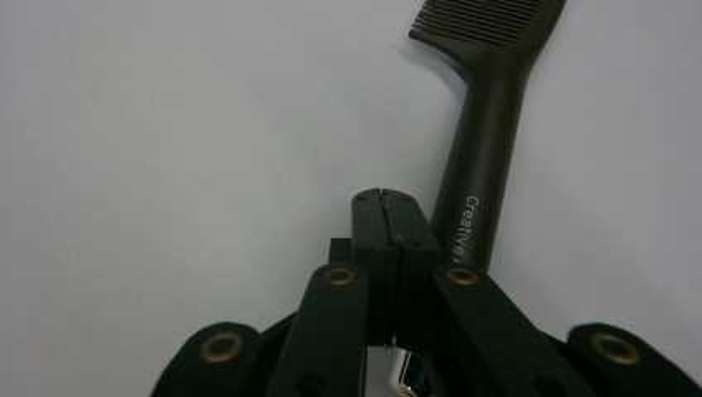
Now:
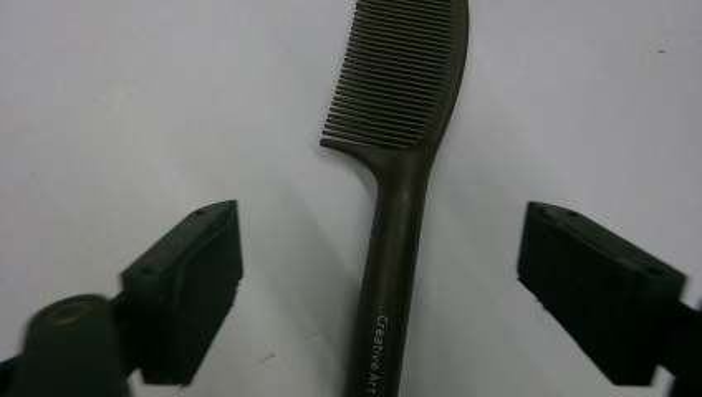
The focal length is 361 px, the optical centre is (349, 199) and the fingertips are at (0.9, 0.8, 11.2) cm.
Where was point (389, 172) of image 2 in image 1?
[483, 68]
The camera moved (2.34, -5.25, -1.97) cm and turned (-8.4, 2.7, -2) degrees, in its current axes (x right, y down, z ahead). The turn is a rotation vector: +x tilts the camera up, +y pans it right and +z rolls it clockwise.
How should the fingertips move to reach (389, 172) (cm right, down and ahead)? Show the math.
In image 1: (483, 68)
Lens distortion: small
Corrected for the turn = (483, 68) rotated by (8.4, -2.7, 2) degrees = (478, 12)
Parallax in y = 12 - 172 = -160 px
Pixels from centre = 12 - 199 = -187 px
Depth = (focal length * move down - pixels from centre * move ahead) / parallax = (361 * (-5.25) - (-187) * (-1.97)) / (-160) = (-1895.25 - 368.39) / (-160) = -2263.64 / (-160) = 14.1 cm
Right of the camera = (x - centre x) * depth / focal length = (389 - 349) * 14.1 / 361 = 1.6 cm
Down from the camera = (y - centre y) * depth / focal length = (172 - 199) * 14.1 / 361 = -1.1 cm
From the fingertips = (right, down, depth) - fingertips = (1.6, -1.1, 14.1) - (0.9, 0.8, 11.2) = (0.7, -1.9, 2.9) cm
If I closed now, would that point be between the fingertips? no
